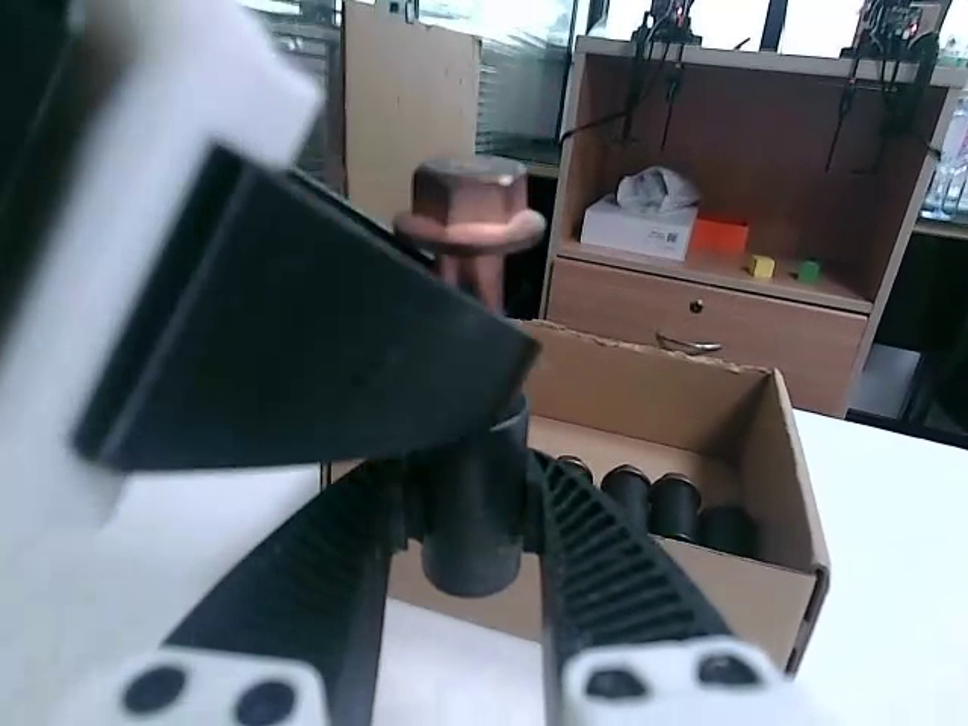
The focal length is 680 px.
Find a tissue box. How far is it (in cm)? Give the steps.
Position in the image: (660, 235)
Opposite edges: (586, 215), (690, 234)
Apparent size = √((690 − 586)² + (234 − 215)²) = 106 px
Actual size ≈ 16.0 cm
Depth = focal length × actual size ÷ apparent size = 680 × 16.0 ÷ 106 = 102.6 cm
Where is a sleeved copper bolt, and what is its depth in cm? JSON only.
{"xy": [469, 215], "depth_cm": 9.3}
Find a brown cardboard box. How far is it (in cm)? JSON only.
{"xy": [613, 401], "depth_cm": 32.7}
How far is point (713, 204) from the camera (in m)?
1.173
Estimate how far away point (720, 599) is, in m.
0.185
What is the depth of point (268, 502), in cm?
26.5
